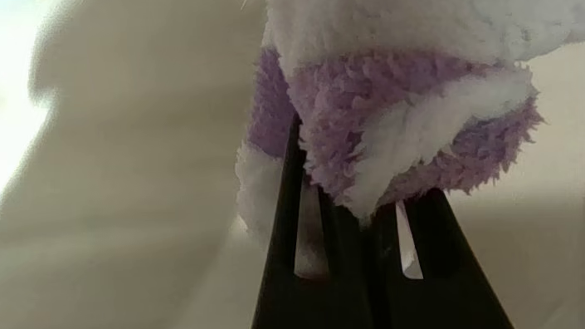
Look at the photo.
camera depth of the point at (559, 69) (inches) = 7.5
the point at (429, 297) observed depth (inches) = 3.2
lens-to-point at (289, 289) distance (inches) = 3.3
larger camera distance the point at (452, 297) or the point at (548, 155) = point at (548, 155)
